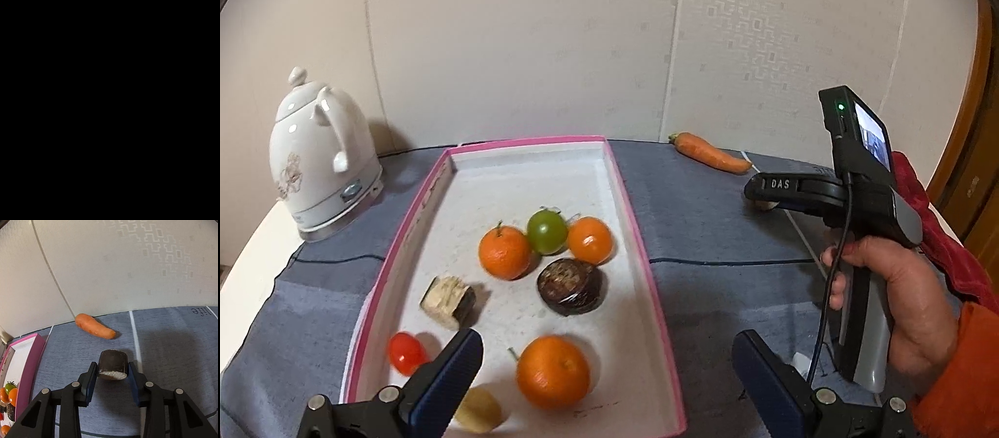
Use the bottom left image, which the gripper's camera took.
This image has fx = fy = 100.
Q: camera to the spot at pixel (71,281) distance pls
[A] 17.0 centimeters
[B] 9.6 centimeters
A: [A]
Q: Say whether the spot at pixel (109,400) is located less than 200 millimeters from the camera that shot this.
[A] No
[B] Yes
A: [B]
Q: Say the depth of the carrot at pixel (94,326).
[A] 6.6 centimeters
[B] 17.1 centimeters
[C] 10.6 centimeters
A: [B]
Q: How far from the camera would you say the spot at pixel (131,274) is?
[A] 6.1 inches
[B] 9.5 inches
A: [A]
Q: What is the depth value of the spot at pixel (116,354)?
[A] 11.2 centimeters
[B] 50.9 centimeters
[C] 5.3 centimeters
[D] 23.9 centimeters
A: [A]
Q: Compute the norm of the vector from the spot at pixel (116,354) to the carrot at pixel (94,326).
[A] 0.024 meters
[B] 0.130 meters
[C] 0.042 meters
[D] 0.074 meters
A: [D]
